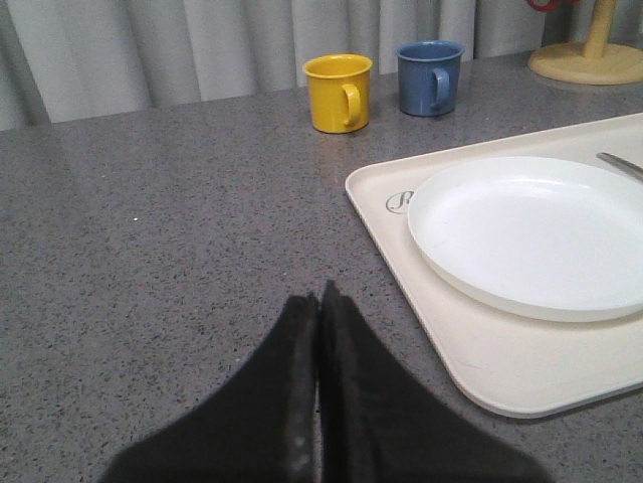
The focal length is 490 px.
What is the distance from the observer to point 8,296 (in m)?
0.364

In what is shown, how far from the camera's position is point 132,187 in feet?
1.615

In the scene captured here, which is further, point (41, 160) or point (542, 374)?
point (41, 160)

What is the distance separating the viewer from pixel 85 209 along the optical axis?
46.3 centimetres

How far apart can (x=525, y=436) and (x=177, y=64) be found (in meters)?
0.607

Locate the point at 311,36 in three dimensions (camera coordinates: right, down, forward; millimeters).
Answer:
(-14, -250, 679)

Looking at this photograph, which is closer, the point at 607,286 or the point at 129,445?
the point at 129,445

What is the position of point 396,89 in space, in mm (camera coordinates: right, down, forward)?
(101, -178, 676)

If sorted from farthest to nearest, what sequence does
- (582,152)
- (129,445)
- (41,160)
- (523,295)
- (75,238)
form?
(41,160)
(582,152)
(75,238)
(523,295)
(129,445)

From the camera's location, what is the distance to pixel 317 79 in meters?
0.532

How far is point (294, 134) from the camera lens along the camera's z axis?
1.886 ft

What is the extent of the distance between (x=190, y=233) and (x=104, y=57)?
1.140 ft

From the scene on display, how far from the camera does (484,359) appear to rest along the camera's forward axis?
283 millimetres

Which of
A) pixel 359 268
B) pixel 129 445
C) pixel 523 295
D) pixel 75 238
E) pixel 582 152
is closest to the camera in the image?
pixel 129 445

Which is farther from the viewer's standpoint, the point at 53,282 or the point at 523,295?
the point at 53,282

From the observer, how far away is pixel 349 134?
0.563m

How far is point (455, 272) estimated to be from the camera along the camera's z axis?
0.322m

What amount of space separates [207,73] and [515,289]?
1.671 ft

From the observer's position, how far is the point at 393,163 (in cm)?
46.9

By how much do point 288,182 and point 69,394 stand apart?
26.2cm

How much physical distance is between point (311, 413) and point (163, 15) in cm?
66.3

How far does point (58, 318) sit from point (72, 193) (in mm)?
189

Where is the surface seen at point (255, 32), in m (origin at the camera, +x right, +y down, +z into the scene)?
(-0.090, -0.252, 0.671)
